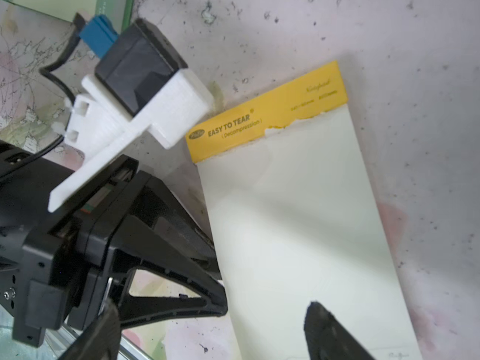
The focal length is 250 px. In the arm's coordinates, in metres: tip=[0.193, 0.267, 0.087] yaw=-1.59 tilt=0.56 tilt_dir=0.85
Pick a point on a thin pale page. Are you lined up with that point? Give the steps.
Thin pale page: pixel (302, 249)
Going straight down, the gripper lands at: (257, 253)
Gap right in the picture: about 0.026 m
Gap up in the picture: about 0.005 m
Picture right, in the arm's axes = (cos(yaw), sin(yaw)) = (cos(-1.59), sin(-1.59)) = (-0.019, -1.000)
Picture up, in the arm's axes = (-sin(yaw), cos(yaw)) = (1.000, -0.019)
Move = gap right * picture right + gap up * picture up = 0.026 * (-0.019, -1.000) + 0.005 * (1.000, -0.019) = (0.005, -0.026) m
Target = tip + move = (0.193, 0.267) + (0.005, -0.026) = (0.198, 0.241) m
Distance to move = sqrt(0.005^2 + (-0.026)^2) = 0.026 m
Lined up (within 0.02 m)? 0.026 >= 0.02, so no
